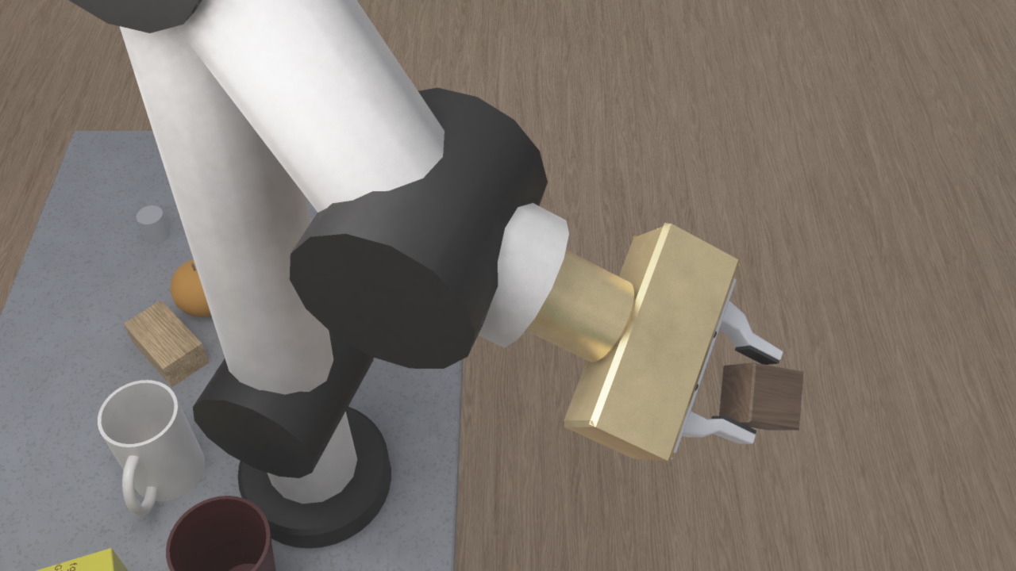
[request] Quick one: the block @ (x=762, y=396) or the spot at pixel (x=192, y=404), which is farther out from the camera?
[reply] The spot at pixel (x=192, y=404)
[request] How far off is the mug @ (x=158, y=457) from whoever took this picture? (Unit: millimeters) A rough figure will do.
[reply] 905 mm
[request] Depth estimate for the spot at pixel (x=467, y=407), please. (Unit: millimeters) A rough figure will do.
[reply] 1960 mm
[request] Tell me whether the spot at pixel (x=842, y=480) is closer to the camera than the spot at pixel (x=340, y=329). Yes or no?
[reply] No
